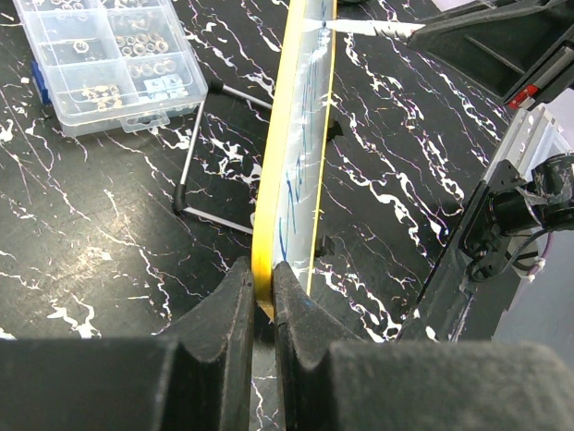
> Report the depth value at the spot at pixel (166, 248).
0.359 m
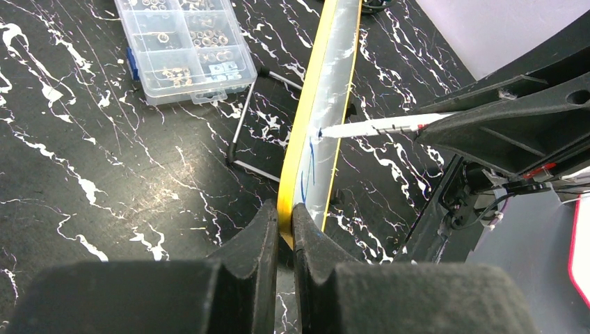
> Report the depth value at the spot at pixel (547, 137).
0.184 m
